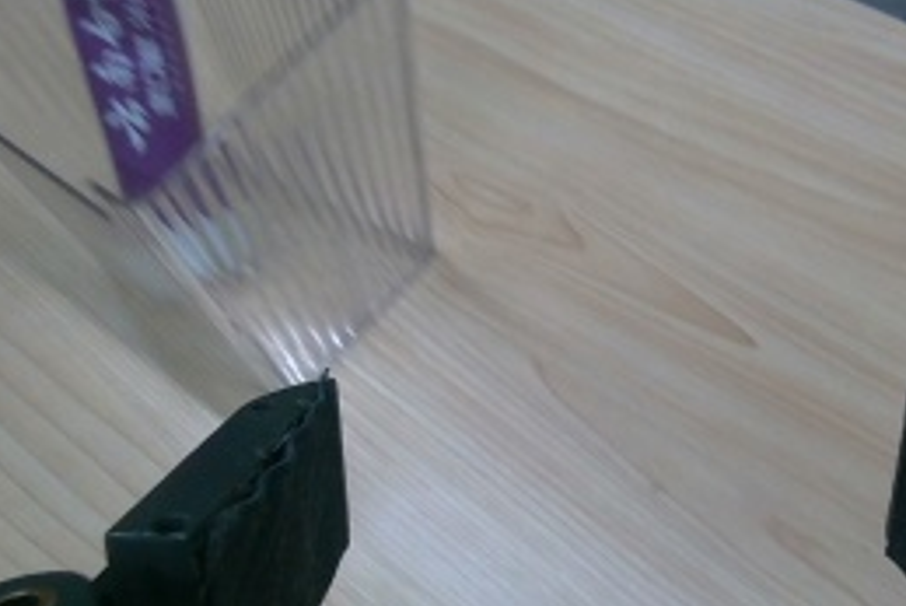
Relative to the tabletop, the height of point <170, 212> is 0.099 m.
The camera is 0.227 m above the tabletop.
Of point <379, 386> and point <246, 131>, point <246, 131> is higher.
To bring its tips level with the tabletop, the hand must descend 0.125 m.
